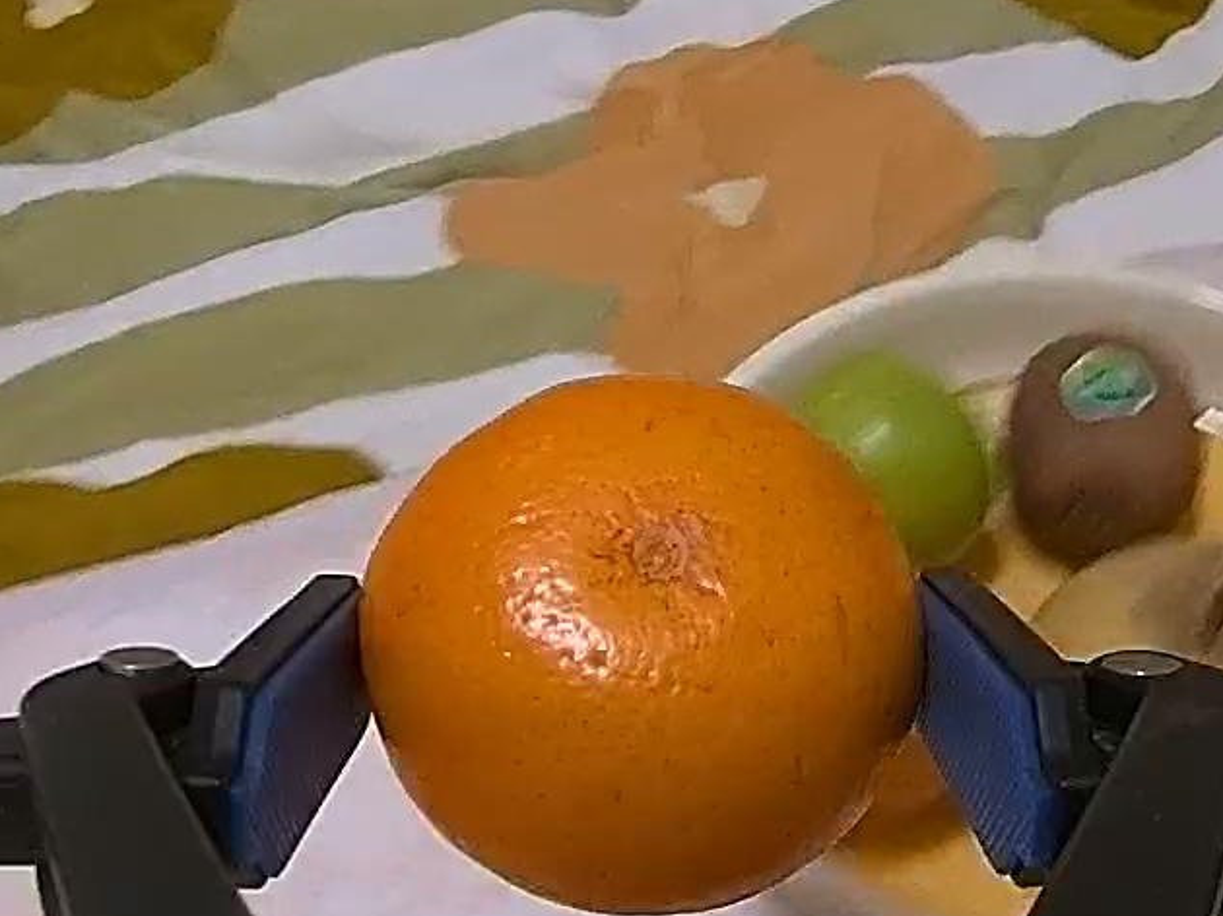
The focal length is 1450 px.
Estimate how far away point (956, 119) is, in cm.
76.4
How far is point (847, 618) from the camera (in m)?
0.130
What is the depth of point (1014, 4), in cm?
84.4
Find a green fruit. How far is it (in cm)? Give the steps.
Pixel: (897, 420)
Edge pixels: (842, 362), (977, 533)
Size in pixels = √((977 - 842)² + (533 - 362)²) = 218 px
Physical size ≈ 4.9 cm
Distance = focal length · physical size / size in pixels = 1450 · 4.9 / 218 = 32.6 cm
